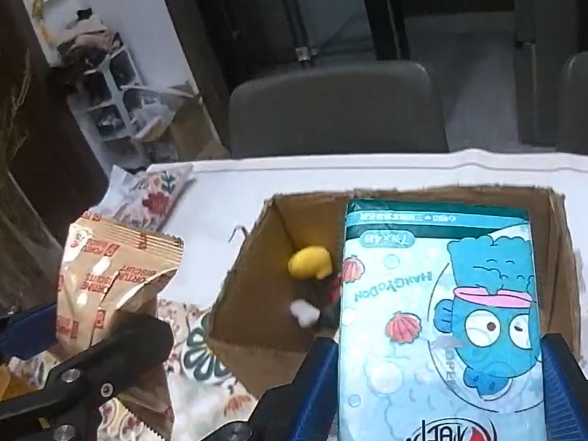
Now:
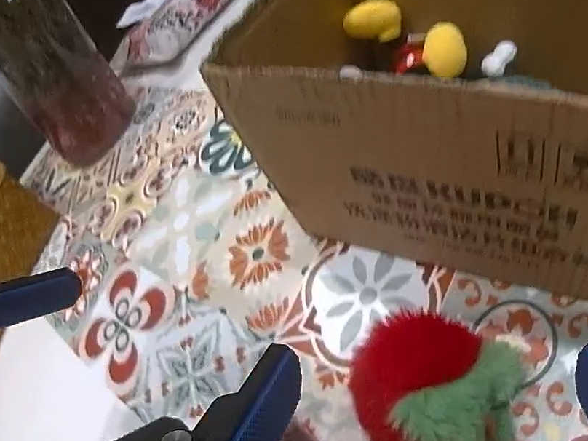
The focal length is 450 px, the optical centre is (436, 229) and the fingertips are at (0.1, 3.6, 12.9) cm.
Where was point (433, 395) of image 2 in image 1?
out of view
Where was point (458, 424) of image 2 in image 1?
out of view
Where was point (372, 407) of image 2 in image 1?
out of view
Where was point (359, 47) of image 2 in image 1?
[302, 284]
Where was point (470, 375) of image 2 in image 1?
out of view
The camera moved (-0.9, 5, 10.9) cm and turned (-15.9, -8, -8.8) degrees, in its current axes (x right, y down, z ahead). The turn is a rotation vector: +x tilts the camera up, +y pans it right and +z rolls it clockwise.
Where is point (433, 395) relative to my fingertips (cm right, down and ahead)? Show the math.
Same point in image 1: out of view, so can't triangulate
Estimated depth ≈ 18.3 cm
Right of the camera ≈ -0.1 cm
Down from the camera ≈ 7.1 cm
Offset = (right, down, depth) - fingertips = (-0.1, 7.1, 18.3) - (0.1, 3.6, 12.9) = (-0.2, 3.5, 5.4) cm
Between the fingers? no
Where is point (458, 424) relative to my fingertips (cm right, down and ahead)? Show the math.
Same point in image 1: out of view, so can't triangulate
Estimated depth ≈ 18.1 cm
Right of the camera ≈ 1.0 cm
Down from the camera ≈ 8.4 cm
Offset = (right, down, depth) - fingertips = (1.0, 8.4, 18.1) - (0.1, 3.6, 12.9) = (0.9, 4.8, 5.2) cm
Between the fingers? no
